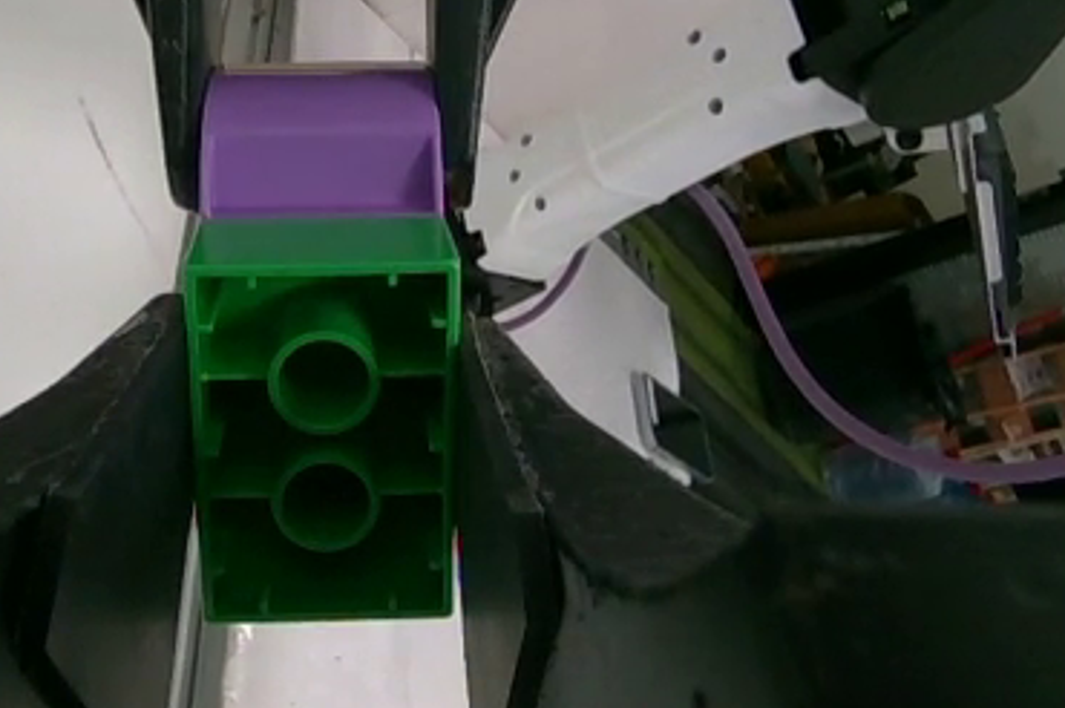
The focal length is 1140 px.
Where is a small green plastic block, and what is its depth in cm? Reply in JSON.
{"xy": [323, 323], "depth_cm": 13.0}
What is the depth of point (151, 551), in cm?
11.1
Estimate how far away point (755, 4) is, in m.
0.477
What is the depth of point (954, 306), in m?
4.373
